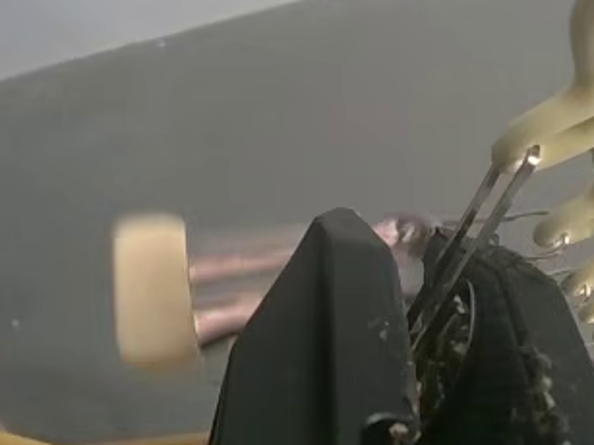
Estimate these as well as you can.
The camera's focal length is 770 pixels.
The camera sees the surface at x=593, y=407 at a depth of 6.6 cm.
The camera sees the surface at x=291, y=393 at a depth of 6.7 cm.
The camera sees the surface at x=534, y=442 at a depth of 6.4 cm.
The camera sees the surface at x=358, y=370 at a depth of 6.5 cm.
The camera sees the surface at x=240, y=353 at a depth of 7.7 cm.
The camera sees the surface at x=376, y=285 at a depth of 7.5 cm.
